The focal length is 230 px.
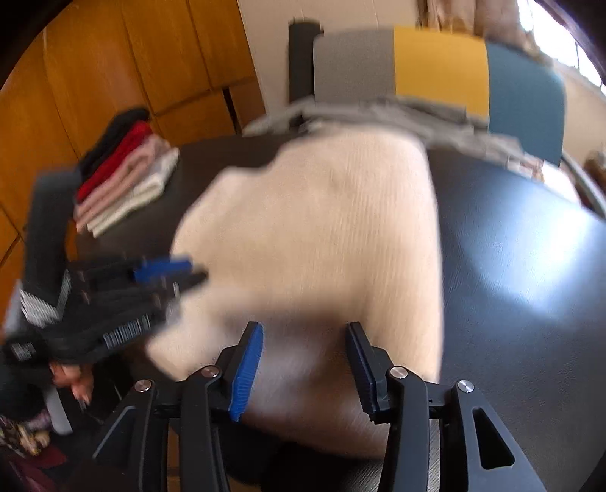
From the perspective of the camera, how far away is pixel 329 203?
0.489ft

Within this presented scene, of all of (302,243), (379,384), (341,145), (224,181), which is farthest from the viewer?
(224,181)

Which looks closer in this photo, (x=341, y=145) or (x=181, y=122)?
(x=341, y=145)

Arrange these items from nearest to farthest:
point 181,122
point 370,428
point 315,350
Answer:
point 370,428, point 315,350, point 181,122

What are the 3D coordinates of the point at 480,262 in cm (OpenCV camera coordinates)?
(16.0, -0.3, 16.6)

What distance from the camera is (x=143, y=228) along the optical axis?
319mm

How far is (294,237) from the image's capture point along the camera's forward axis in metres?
0.149

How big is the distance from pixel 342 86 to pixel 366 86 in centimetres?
10.6

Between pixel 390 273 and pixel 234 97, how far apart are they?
1.400 metres

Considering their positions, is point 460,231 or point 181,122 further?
point 181,122

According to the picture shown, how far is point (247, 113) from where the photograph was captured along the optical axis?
1163mm

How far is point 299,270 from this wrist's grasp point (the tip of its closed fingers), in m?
0.035

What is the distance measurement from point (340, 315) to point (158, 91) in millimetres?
1169

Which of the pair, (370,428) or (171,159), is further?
(171,159)

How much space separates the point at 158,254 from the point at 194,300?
14.4 centimetres

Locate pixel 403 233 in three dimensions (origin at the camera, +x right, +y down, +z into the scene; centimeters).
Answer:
(5.5, -1.8, 12.0)

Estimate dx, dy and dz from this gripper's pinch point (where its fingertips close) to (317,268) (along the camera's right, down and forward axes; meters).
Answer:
(0.008, -0.034, 0.004)

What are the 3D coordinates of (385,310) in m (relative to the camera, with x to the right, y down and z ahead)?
(0.040, 0.022, 0.106)

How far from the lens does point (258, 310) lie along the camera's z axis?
0.140 m

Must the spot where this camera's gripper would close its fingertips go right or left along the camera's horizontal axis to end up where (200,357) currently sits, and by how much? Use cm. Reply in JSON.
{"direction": "left", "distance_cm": 6.7}

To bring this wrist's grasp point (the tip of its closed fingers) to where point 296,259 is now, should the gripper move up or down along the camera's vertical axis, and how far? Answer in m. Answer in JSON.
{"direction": "up", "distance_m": 0.040}

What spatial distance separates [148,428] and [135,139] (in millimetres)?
528

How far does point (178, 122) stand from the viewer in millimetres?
836

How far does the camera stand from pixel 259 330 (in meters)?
0.109

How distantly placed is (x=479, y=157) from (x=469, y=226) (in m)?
0.228

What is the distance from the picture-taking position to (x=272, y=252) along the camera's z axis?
15.2 cm

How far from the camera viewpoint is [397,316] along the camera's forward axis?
10.2 centimetres
